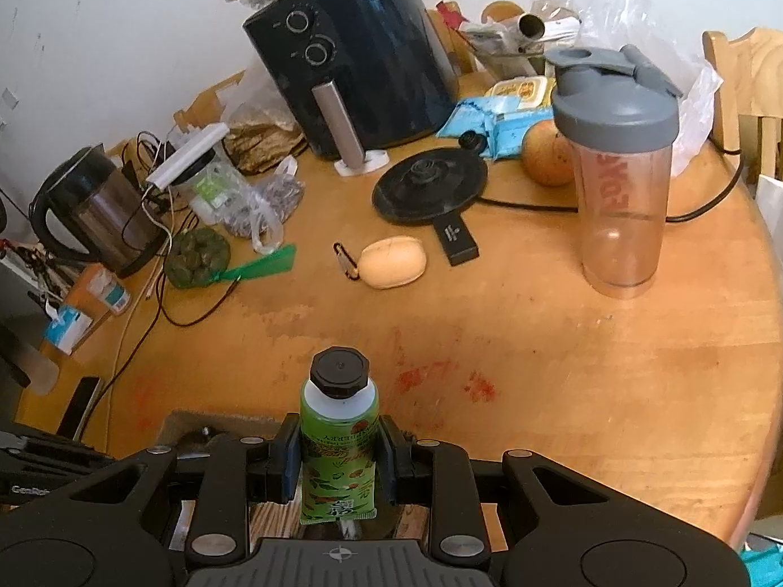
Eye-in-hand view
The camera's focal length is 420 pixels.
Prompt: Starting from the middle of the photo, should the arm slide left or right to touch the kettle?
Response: Left

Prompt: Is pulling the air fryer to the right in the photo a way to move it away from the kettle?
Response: Yes

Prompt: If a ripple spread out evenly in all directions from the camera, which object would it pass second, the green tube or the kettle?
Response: The kettle

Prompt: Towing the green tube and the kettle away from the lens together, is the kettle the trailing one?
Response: No

